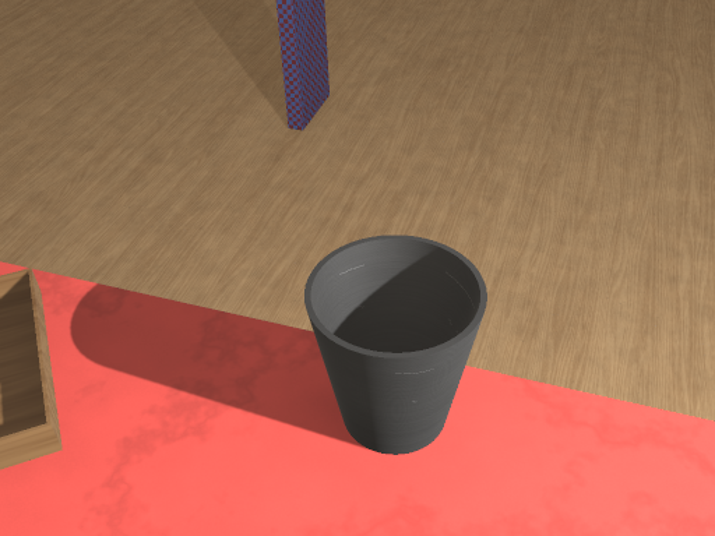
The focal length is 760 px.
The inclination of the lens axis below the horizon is 40°.
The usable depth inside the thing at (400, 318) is 3 inches.
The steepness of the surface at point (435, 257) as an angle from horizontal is 81°.
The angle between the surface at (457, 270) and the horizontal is 80°.
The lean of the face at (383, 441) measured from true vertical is 9°.
